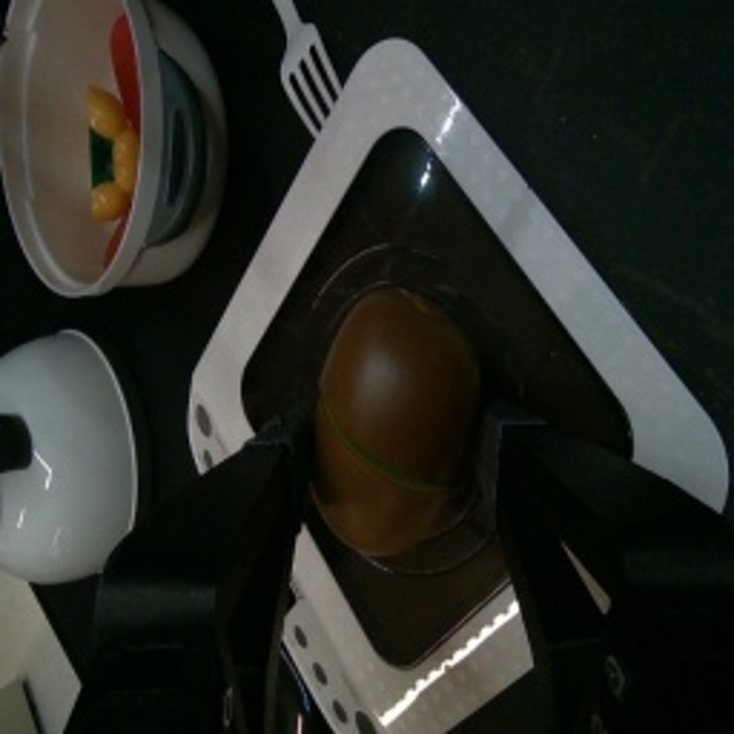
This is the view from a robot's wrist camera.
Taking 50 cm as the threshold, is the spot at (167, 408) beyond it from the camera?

no

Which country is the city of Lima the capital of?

Peru

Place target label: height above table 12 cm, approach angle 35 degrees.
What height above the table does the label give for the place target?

12 cm

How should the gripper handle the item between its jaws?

Hold it gently around its sides with even pressure so that it does not roll or slip.

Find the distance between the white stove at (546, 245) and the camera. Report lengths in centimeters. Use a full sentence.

Measured from the camera, the white stove at (546, 245) is 15.0 cm away.

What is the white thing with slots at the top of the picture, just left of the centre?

It is a white slotted utensil that looks like a fork or spatula.

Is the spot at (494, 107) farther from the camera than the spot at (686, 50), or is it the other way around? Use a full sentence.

Seen from the camera, of the spot at (494, 107) and the spot at (686, 50) the further one is the spot at (494, 107).

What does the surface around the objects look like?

It is a dark, nearly black surface.

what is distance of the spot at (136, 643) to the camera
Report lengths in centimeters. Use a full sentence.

The distance between the lens and the spot at (136, 643) is 7.0 cm.

